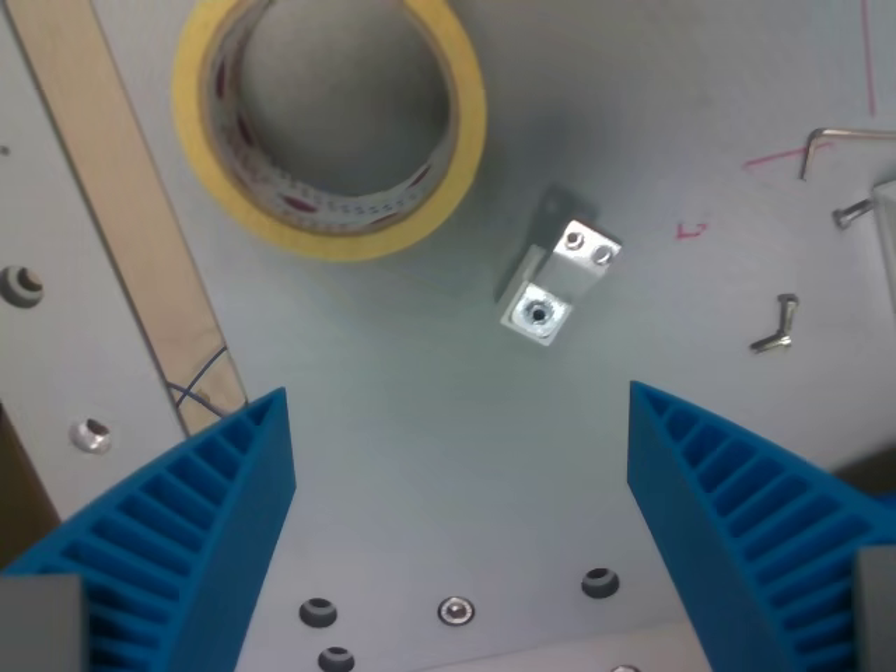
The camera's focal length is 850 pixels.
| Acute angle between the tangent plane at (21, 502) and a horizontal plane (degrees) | 2 degrees |
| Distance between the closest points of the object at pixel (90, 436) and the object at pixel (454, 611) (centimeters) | 17.1cm |
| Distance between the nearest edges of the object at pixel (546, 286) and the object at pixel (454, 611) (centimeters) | 14.8cm |
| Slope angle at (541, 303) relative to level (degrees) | 1 degree |
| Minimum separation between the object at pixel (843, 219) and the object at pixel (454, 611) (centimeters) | 23.7cm |
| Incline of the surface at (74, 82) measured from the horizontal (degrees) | 0 degrees |
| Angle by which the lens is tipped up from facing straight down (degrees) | 23 degrees |
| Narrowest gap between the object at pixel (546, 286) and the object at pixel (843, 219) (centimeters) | 9.3cm |
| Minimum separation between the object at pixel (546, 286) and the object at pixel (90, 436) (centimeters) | 18.1cm |
